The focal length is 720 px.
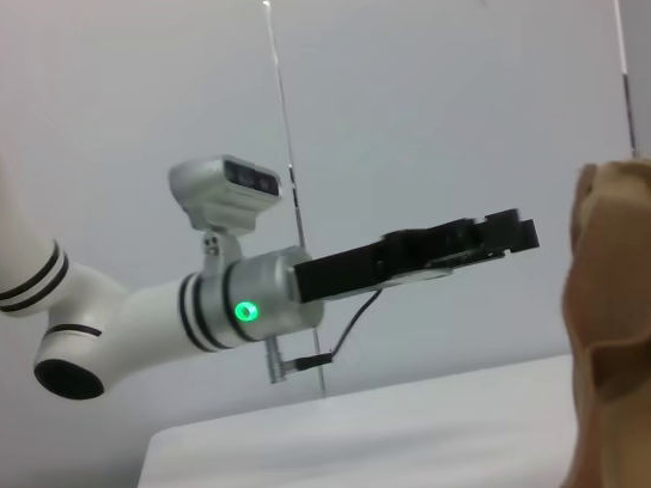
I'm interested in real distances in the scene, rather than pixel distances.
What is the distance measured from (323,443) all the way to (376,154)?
0.33m

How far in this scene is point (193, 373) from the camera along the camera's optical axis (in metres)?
0.81

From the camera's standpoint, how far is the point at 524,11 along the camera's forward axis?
83.7 cm

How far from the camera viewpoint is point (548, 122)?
2.800 feet

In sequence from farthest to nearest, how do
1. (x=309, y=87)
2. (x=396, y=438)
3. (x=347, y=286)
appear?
(x=309, y=87), (x=396, y=438), (x=347, y=286)

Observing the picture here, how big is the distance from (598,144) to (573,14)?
0.15 meters

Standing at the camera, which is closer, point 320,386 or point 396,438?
point 396,438

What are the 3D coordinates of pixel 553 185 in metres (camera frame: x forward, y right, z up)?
(0.861, 0.272, 0.069)

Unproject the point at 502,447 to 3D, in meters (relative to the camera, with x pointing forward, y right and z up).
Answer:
(0.656, 0.159, -0.184)

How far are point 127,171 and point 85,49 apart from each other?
134 mm

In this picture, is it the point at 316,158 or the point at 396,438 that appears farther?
the point at 316,158

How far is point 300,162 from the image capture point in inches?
32.22

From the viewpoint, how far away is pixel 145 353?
555mm

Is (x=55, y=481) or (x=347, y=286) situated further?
(x=55, y=481)

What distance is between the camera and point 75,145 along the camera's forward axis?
0.79 metres

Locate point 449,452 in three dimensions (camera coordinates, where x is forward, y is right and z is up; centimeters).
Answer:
(65.9, 11.2, -18.9)

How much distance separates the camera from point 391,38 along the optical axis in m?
0.82

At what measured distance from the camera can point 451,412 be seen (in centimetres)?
75.0

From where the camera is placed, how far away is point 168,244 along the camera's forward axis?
0.81 meters

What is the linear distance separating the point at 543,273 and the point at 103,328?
53.0 centimetres

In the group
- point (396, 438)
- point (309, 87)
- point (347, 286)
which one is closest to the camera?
point (347, 286)

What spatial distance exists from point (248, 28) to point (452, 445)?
487 millimetres

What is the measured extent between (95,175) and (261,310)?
1.185 ft
